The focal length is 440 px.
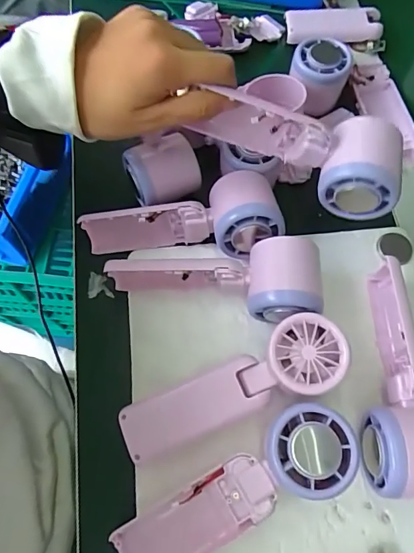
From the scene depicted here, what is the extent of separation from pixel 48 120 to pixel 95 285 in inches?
5.54

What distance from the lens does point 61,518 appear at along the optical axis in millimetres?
406

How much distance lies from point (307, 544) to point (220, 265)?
0.657 ft

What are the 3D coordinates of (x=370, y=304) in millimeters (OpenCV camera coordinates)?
(134, 23, 359)

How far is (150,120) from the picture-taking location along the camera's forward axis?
0.928 ft

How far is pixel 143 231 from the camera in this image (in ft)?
1.216

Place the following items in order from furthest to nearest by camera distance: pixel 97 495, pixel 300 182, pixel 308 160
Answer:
pixel 300 182
pixel 97 495
pixel 308 160

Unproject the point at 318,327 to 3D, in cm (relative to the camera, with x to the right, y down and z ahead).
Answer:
(7.6, 3.5, 30.0)

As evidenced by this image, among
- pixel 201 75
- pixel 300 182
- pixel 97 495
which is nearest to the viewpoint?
pixel 201 75

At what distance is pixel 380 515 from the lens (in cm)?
30.9

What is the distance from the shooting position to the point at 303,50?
407mm

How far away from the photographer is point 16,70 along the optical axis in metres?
0.278

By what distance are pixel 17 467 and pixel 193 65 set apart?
1.143 ft

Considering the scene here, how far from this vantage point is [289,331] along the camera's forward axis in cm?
30.2

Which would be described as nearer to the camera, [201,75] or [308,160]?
[201,75]

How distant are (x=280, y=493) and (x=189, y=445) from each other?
0.074 metres

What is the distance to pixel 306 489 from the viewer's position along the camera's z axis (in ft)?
0.878

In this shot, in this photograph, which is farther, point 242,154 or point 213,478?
point 242,154

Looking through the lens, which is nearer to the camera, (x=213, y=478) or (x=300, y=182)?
(x=213, y=478)

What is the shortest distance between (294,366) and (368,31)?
1.271 ft

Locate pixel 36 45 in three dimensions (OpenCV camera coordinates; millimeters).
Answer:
(-111, -151, 280)

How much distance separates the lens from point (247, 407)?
0.305m

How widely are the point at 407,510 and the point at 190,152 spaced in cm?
31.6
